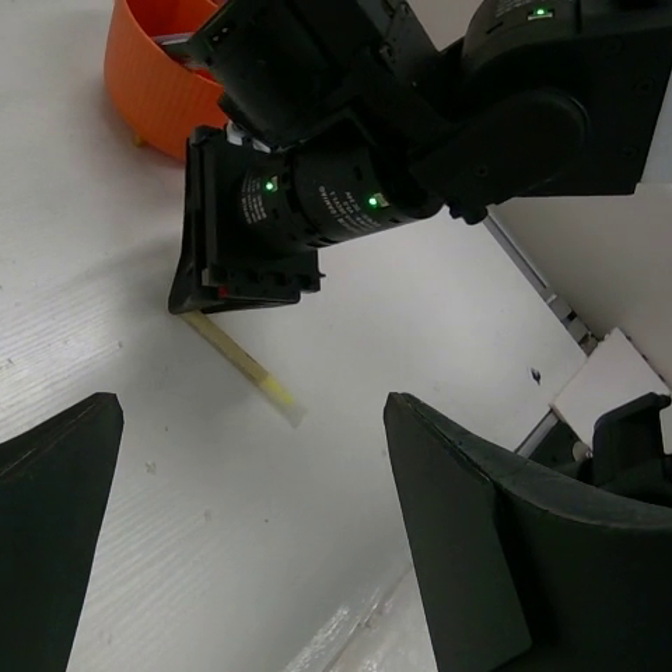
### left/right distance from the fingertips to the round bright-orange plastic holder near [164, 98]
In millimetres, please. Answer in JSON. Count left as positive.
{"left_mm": 71}

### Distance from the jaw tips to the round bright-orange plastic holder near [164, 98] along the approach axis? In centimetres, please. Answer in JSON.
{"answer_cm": 30.2}

